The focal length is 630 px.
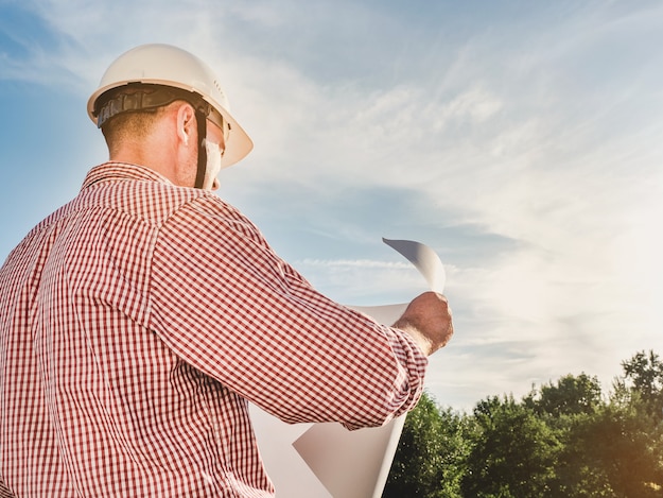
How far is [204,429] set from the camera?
182 cm

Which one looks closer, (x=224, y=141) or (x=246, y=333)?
(x=246, y=333)

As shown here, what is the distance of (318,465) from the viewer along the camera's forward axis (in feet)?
16.8

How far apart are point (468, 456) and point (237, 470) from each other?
42.6m

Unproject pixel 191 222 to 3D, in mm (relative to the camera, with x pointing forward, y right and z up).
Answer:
(1888, -419, 79)

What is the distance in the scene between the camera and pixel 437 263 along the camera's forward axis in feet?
11.8

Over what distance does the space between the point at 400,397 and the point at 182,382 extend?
0.65 meters

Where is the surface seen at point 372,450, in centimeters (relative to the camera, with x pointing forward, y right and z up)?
(506, 33, -162)

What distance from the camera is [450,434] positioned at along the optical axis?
41.6 metres

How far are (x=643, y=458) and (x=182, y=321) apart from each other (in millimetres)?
47059

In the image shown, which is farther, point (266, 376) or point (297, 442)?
point (297, 442)

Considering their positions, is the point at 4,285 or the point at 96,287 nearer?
the point at 96,287

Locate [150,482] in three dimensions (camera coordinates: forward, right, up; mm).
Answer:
(1721, -495, -637)

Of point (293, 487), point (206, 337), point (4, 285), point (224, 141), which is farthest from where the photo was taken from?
point (293, 487)

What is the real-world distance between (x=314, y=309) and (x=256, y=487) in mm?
575

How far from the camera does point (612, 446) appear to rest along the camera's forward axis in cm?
4295

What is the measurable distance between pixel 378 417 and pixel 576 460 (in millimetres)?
48357

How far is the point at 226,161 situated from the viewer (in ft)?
14.2

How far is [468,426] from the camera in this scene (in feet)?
164

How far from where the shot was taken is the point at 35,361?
80.9 inches

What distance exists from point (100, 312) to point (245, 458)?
604 mm

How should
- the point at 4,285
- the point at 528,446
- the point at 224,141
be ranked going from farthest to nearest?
1. the point at 528,446
2. the point at 224,141
3. the point at 4,285

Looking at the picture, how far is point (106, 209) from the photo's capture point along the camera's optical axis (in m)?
1.95
